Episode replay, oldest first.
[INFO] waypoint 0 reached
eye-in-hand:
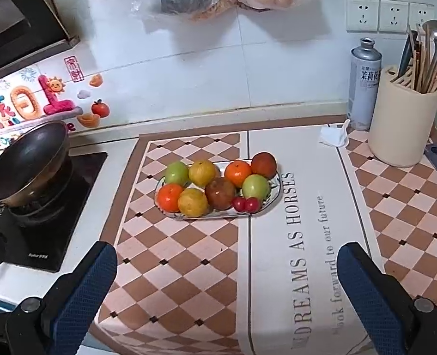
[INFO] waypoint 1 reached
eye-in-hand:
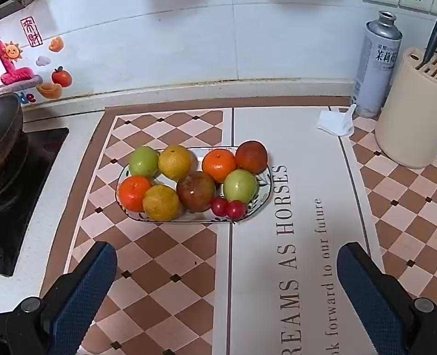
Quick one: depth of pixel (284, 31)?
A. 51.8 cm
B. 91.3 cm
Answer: A
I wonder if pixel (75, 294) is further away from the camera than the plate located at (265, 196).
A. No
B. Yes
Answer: A
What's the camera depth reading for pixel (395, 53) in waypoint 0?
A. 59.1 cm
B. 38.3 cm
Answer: A
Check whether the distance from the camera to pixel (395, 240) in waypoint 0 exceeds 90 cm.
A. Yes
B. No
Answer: B
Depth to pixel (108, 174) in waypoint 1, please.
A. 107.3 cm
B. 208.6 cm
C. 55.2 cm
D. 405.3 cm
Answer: C
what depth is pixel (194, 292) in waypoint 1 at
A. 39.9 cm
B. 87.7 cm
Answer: A
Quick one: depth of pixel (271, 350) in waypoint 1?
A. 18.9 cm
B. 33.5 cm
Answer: B
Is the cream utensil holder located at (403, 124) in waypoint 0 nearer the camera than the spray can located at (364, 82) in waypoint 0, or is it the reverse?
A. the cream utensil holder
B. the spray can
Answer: A
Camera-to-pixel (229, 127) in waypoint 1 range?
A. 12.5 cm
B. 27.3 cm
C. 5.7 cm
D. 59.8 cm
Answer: D
